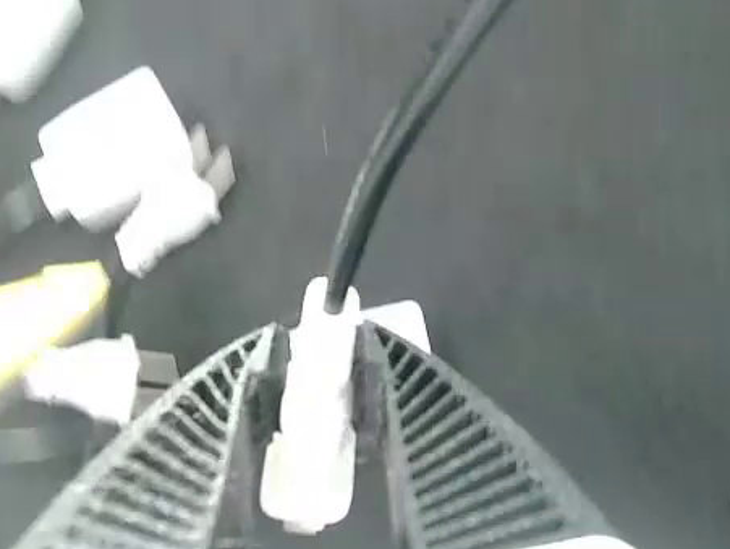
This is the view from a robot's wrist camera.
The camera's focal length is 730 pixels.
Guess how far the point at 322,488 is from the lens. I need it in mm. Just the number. 129
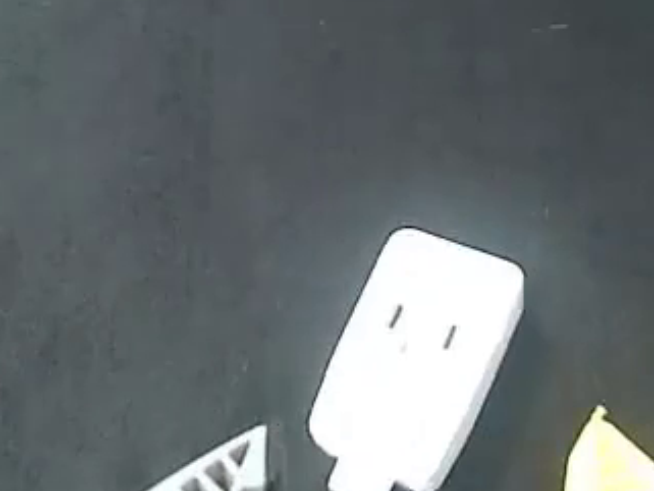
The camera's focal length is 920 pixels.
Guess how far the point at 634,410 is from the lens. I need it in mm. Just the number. 192
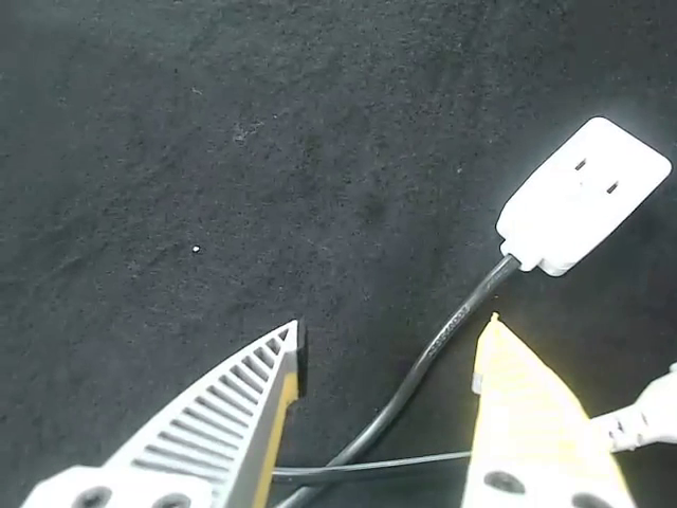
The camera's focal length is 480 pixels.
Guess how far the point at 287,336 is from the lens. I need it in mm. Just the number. 117
